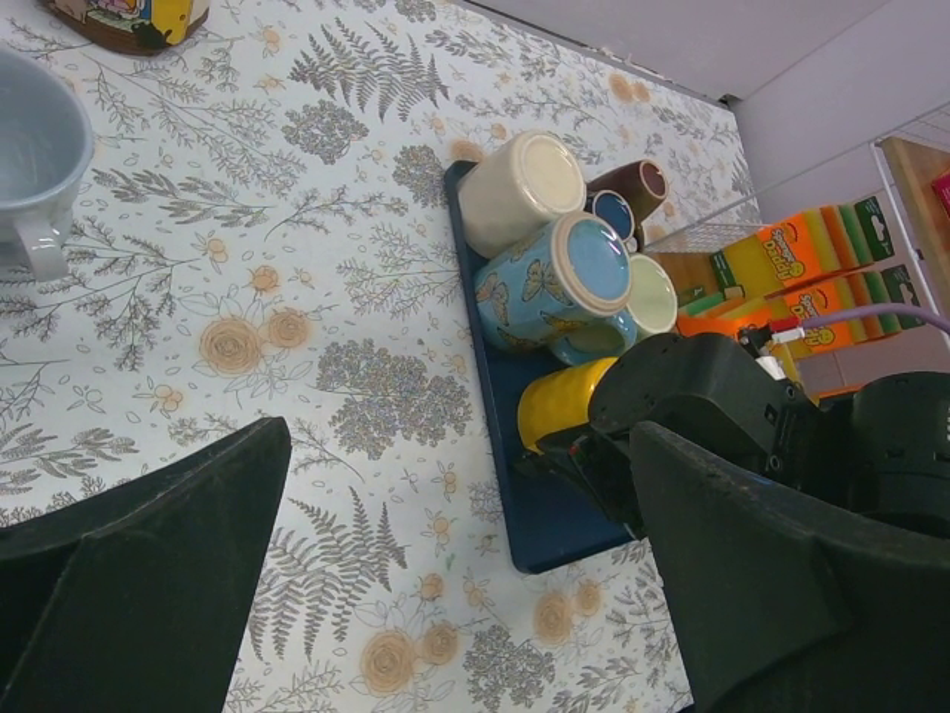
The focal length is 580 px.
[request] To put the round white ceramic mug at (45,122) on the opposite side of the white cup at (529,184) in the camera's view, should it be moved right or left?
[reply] right
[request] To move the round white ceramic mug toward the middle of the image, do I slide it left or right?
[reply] right
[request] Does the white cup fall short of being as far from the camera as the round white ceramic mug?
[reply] no
